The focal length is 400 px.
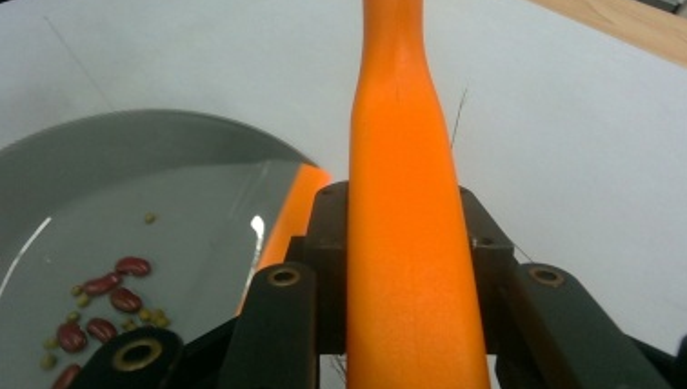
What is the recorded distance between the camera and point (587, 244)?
7.22 inches

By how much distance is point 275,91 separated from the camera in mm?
259

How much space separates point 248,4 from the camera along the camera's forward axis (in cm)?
32.1

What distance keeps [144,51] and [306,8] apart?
4.97 inches

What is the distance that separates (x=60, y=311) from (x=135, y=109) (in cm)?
11.6

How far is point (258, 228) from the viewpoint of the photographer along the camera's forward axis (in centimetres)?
20.2

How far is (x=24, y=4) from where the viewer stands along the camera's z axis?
13.01 inches

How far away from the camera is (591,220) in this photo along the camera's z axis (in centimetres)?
19.0

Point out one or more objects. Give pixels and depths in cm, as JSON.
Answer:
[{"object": "brush", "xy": [404, 200], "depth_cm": 8.0}]

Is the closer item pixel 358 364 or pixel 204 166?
pixel 358 364

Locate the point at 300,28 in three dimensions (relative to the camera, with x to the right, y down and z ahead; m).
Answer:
(-0.032, -0.126, 0.298)

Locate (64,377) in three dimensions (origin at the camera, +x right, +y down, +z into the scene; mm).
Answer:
(-116, 76, 166)

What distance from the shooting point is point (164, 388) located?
0.176ft

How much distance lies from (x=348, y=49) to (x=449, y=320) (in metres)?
0.25

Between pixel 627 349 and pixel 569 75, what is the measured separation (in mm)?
247

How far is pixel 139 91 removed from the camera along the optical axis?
0.27 meters

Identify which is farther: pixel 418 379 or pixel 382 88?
pixel 382 88

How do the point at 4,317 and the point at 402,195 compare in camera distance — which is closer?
the point at 402,195
